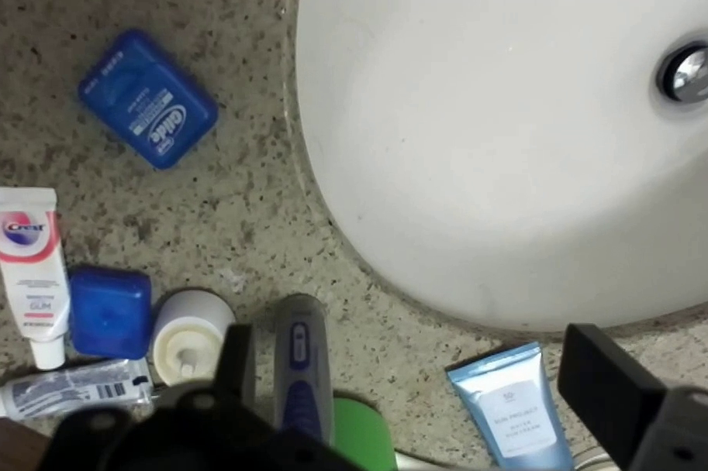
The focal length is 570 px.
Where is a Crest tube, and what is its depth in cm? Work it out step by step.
Position in the image: (29, 271)
Endpoints: (17, 187), (59, 366)
Size in pixels = sqrt((59 - 17)^2 + (366 - 187)^2) = 184 px
Physical size ≈ 10.1 cm
Depth = focal length * physical size / size in pixels = 570 * 10.1 / 184 = 31.3 cm
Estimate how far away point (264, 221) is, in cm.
29.6
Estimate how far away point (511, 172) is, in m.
0.305
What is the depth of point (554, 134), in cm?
30.1
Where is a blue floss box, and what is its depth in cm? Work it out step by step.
Position in the image: (150, 99)
Endpoints: (115, 135), (179, 66)
Size in pixels = sqrt((179 - 115)^2 + (135 - 66)^2) = 94 px
Physical size ≈ 4.2 cm
Depth = focal length * physical size / size in pixels = 570 * 4.2 / 94 = 25.5 cm
